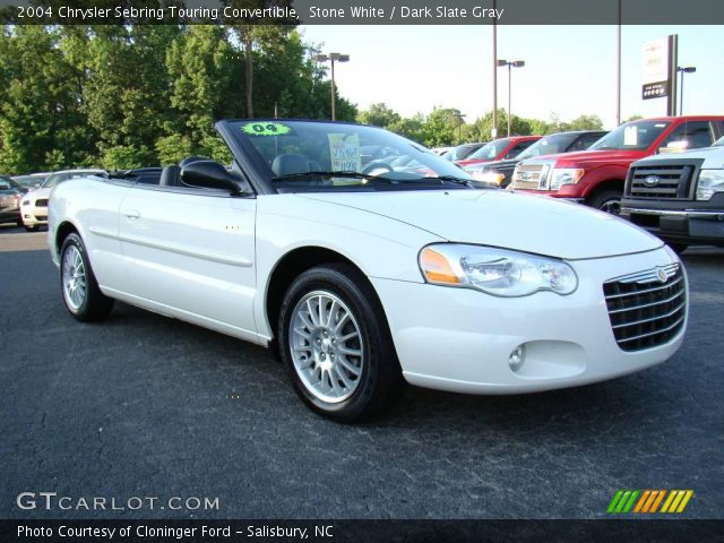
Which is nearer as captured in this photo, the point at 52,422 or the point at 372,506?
the point at 372,506

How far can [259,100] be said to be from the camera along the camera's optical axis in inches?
2108

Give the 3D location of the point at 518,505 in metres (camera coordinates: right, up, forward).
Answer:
(0.56, -0.84, 2.38)

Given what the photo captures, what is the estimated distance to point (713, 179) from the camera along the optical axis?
7.03 m

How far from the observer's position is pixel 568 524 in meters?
2.25

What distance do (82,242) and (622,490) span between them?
416cm

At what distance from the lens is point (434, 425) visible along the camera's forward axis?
3.09 meters

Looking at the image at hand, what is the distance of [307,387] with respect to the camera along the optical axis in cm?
324

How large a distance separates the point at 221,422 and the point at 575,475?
162cm

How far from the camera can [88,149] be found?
4800 centimetres

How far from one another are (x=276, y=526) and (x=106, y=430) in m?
1.21

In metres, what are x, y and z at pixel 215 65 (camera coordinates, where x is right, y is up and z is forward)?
(-10.50, 14.80, 47.62)

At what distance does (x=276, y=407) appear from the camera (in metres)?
3.37

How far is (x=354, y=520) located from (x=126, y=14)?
54203mm

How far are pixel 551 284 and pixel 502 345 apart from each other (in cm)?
32

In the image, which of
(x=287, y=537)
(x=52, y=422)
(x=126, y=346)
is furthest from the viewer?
(x=126, y=346)

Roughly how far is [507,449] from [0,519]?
1.95 m

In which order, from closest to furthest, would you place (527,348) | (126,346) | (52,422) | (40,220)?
(527,348)
(52,422)
(126,346)
(40,220)

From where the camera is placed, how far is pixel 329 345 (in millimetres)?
3145

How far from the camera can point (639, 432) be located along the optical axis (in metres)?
2.97

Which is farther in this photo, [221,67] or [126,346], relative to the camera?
[221,67]

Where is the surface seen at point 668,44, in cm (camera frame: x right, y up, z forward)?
(851, 630, 1847)

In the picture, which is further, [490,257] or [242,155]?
[242,155]
